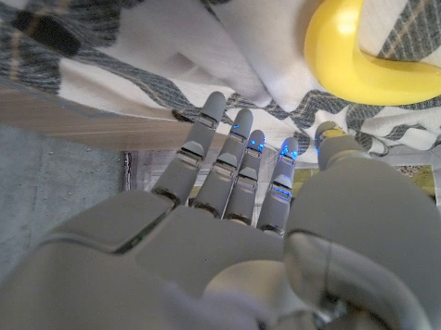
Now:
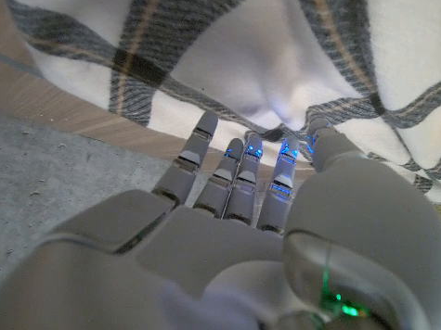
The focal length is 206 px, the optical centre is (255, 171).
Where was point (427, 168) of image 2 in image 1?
[289, 111]
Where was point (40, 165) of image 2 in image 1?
out of view
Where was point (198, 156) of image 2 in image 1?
moved
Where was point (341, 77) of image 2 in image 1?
out of view
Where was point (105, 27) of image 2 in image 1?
out of view
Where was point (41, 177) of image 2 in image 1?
out of view
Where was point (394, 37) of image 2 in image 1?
out of view
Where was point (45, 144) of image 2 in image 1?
out of view
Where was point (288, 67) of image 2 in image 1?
out of view
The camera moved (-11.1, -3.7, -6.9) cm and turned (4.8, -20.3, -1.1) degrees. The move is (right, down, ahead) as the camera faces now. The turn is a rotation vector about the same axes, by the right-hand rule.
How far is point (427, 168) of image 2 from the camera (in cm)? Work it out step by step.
Match in image 1: (289, 111)
Lens distortion: small
Corrected for the turn = (289, 111) rotated by (-4.8, 20.3, 1.1) degrees = (372, 124)
Parallax in x = 372 - 427 = -55 px
Pixels from centre = 372 - 255 = 117 px
Depth = (focal length * move right - pixels from centre * move ahead) / parallax = (206 * (-11.1) - 117 * (-6.9)) / (-55) = (-2286.6 - (-807.3)) / (-55) = -1479.3 / (-55) = 26.9 cm
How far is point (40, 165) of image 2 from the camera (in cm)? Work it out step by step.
Match in image 1: out of view, so can't triangulate
Estimated depth ~ 36.3 cm
